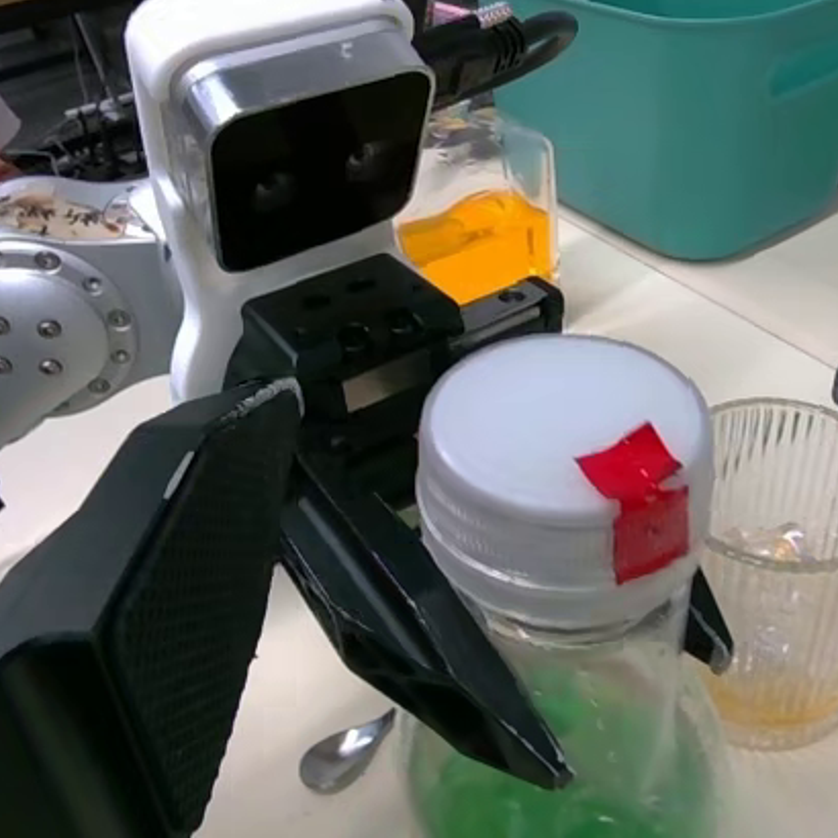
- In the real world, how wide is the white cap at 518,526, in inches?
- 1.4 inches
